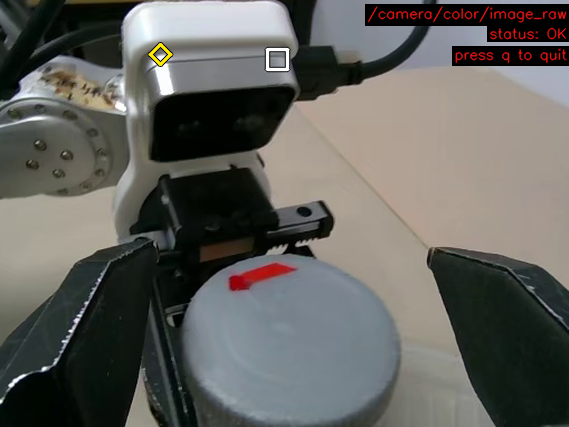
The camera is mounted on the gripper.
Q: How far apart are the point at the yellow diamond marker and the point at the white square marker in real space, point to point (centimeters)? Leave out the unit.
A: 3.3
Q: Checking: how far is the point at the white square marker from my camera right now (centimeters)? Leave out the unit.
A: 12.8
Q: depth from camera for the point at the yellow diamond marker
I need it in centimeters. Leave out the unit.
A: 11.6
